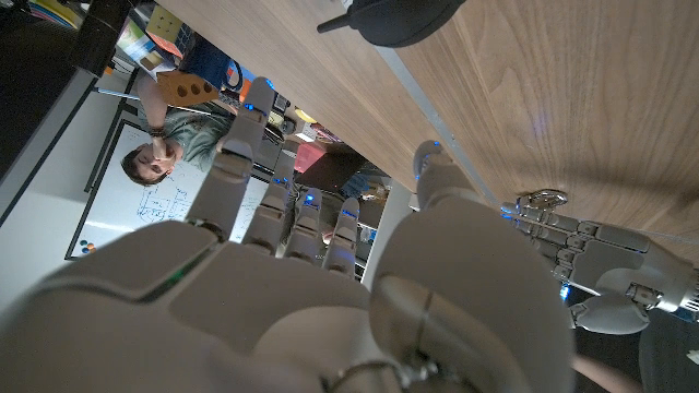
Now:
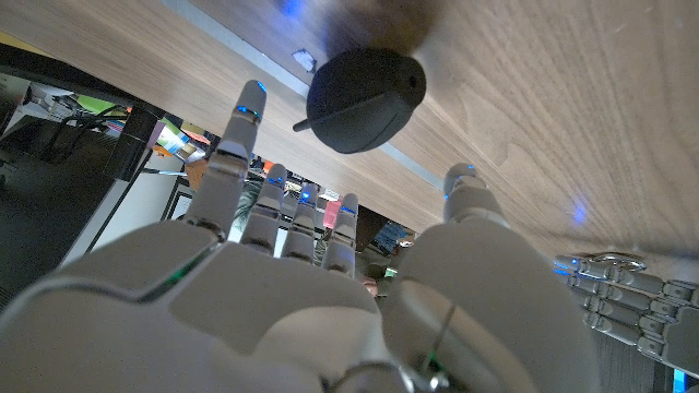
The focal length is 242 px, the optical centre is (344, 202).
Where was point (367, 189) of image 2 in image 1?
[357, 119]
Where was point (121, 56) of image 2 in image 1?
out of view
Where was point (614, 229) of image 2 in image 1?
[556, 163]
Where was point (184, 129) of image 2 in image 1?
[150, 31]
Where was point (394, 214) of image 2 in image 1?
[375, 154]
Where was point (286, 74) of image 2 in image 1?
out of view
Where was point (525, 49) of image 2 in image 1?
out of view
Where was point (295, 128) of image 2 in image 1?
[320, 28]
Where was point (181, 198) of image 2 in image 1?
[126, 127]
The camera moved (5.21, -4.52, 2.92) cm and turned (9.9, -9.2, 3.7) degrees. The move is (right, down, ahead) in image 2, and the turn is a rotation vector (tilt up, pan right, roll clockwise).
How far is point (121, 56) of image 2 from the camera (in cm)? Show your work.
In image 1: out of view, so can't triangulate
Depth by eye ≈ 23.1 cm
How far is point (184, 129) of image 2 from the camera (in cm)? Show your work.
In image 1: (150, 31)
Lens distortion: small, but non-square pixels can throw off triangulation
Depth by eye ≈ 57.2 cm
